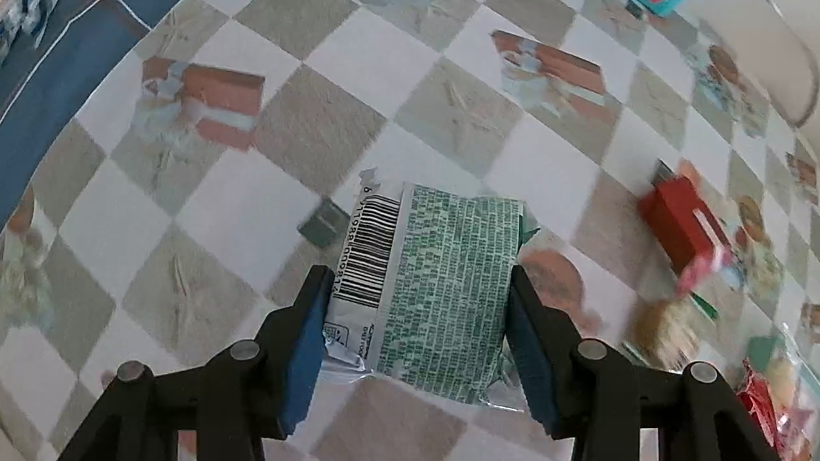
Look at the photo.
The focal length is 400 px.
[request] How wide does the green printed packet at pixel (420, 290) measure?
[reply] 47 millimetres
